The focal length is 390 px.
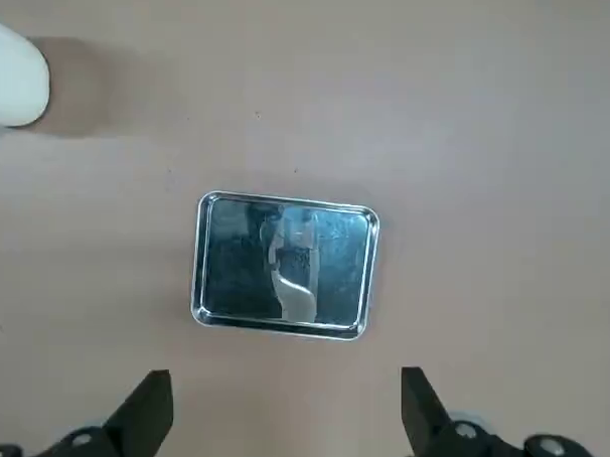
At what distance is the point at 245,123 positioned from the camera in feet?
1.885

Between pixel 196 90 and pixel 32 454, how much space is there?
0.636m

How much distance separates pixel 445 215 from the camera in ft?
1.923

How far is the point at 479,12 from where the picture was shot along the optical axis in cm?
55.6

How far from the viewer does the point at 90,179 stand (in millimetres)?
584

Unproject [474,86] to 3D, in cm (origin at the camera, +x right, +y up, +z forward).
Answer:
(24.8, 20.8, 56.6)

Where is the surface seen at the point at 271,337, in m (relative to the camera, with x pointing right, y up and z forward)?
(-0.053, -0.171, 0.608)

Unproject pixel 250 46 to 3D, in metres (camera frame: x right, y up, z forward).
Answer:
(-0.079, 0.261, 0.563)

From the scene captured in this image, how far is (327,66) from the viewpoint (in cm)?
56.5

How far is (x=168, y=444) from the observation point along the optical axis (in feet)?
2.058

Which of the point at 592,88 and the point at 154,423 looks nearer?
the point at 154,423

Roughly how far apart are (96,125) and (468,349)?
2.174ft

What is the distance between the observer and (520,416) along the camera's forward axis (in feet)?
2.028

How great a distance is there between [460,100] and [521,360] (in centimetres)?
41.8

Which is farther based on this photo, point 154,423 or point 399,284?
point 399,284

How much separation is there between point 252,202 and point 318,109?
168 millimetres

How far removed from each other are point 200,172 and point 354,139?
0.233m

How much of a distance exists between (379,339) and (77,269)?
0.481 meters

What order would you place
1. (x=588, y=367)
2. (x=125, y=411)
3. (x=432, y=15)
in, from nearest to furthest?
(x=125, y=411), (x=432, y=15), (x=588, y=367)

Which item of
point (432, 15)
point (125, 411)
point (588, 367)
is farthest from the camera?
point (588, 367)

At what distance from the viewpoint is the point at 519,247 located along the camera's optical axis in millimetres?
590

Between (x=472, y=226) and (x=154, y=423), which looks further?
(x=472, y=226)

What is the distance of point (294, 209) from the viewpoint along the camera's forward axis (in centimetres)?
58.1
